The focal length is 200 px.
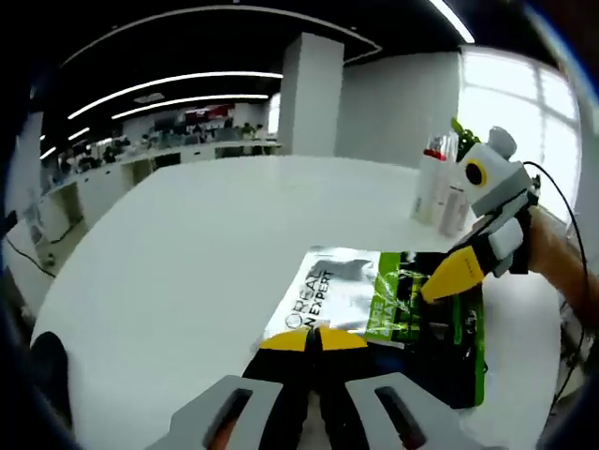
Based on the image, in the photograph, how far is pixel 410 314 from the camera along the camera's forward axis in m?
0.133

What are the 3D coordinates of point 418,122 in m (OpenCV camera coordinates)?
(1.457, -1.525, 2.023)

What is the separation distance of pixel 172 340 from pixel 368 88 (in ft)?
12.266

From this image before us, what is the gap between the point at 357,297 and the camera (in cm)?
14.9

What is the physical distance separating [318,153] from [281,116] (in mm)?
838

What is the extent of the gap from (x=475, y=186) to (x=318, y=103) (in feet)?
9.255

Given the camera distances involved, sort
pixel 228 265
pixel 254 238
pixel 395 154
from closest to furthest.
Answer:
pixel 228 265 → pixel 254 238 → pixel 395 154

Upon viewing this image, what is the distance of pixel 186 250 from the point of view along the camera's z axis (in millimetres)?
186

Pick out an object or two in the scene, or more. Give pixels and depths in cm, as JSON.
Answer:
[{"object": "sachet", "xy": [374, 306], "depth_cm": 14.2}, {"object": "white table", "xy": [197, 244], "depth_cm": 19.9}]

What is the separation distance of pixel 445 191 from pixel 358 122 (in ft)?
11.035

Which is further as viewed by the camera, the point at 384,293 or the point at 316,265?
the point at 316,265

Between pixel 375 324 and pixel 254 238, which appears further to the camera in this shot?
pixel 254 238

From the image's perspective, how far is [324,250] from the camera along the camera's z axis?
20.9 centimetres

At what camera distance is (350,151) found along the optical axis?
3.325 metres

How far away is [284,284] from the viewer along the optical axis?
0.533 ft

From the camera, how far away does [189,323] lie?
11.2 centimetres

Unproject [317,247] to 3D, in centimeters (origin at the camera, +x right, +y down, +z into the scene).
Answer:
(0.9, 1.2, 21.6)

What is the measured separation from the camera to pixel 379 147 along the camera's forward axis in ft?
8.987
